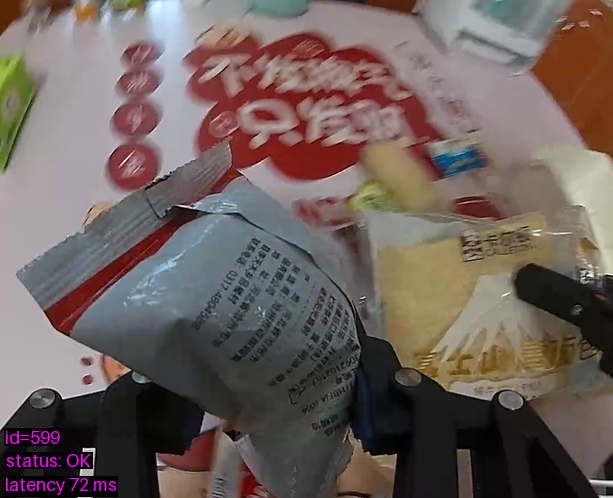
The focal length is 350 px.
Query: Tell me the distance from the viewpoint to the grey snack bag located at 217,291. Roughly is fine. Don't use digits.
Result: Seven centimetres
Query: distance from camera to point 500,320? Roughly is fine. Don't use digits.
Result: Sixteen centimetres
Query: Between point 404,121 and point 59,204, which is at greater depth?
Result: Point 404,121
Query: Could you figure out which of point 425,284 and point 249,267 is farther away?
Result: Point 425,284
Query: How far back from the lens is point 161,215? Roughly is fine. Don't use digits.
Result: Seven centimetres
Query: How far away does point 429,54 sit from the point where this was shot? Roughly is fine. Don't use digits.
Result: Fifty-four centimetres
